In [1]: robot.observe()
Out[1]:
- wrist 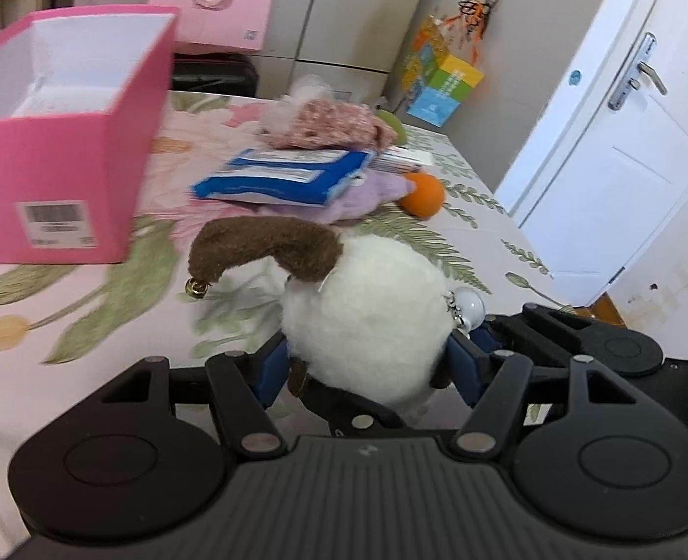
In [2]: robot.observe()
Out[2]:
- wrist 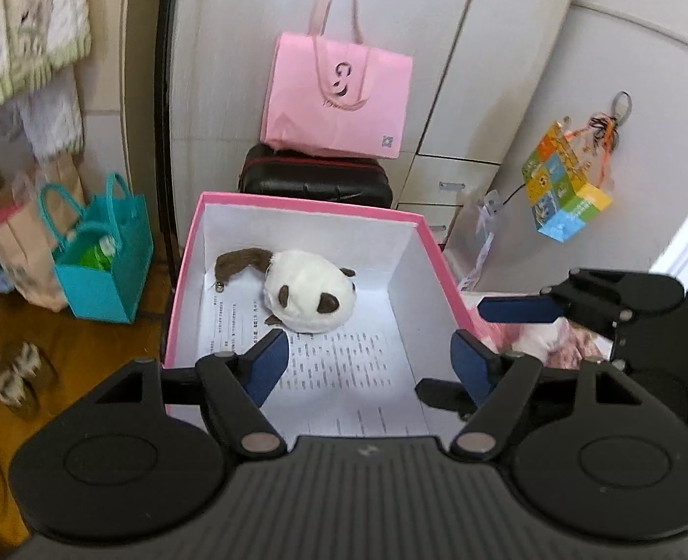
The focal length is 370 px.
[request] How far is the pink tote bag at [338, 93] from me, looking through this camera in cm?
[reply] Looks like 60.4 cm.
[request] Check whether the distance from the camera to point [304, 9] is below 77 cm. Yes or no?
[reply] Yes.
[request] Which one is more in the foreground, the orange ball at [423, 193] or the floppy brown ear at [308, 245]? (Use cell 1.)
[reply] It's the floppy brown ear.
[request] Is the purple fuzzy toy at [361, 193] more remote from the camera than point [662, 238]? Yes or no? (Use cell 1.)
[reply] No.
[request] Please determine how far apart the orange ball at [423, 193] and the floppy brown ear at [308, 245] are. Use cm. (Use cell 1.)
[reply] Looks like 18.2 cm.
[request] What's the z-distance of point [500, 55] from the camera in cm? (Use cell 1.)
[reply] That's 55.9 cm.
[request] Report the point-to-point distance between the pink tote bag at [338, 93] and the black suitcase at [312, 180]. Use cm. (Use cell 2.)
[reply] Around 16.7 cm, point to point.
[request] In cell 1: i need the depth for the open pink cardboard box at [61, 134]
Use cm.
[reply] About 10.3 cm from the camera.
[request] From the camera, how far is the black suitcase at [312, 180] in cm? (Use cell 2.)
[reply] I'd estimate 65.0 cm.
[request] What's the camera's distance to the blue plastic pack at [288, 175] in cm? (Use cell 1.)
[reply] Roughly 20.6 cm.
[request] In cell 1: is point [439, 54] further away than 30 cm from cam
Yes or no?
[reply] Yes.
